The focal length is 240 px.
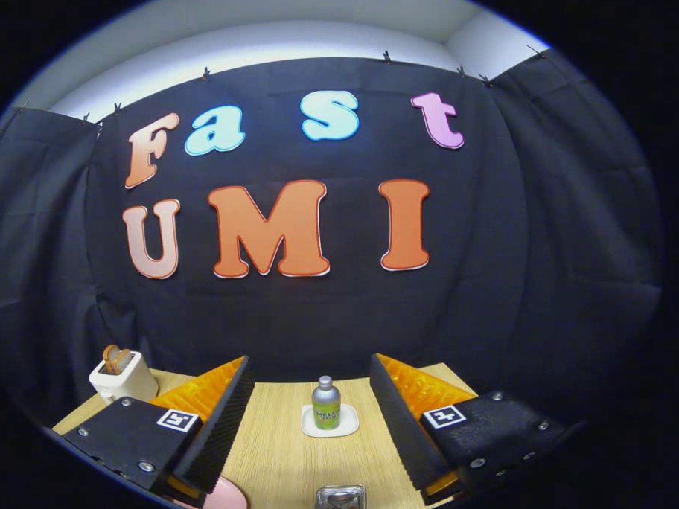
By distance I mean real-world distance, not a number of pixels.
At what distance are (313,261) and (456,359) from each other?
2.367 feet

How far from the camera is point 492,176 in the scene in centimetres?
72.7

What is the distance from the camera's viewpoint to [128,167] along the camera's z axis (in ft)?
2.037

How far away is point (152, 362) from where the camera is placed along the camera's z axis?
2.523ft

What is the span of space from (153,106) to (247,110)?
0.488m

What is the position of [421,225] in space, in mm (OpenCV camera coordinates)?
(256, -105, 728)

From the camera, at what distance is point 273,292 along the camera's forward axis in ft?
2.358

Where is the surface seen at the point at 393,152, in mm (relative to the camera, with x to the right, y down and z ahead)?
(177, -367, 695)

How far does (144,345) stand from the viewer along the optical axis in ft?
2.527

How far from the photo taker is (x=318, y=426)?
17.13 inches

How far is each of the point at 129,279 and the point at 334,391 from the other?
87.8cm

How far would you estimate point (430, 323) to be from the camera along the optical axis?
78.2cm

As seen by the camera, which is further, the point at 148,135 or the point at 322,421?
the point at 148,135

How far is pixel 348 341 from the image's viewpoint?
759 millimetres

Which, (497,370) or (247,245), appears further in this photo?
(497,370)

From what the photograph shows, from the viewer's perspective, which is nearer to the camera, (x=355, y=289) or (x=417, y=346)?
(x=355, y=289)

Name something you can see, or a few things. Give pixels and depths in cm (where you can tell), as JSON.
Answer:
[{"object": "wooden table", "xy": [275, 458]}, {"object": "small white tray", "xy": [349, 421], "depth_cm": 46.5}, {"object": "white toaster", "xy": [123, 379]}, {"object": "pink plate", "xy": [223, 499]}]

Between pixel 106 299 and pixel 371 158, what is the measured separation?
120.1 centimetres
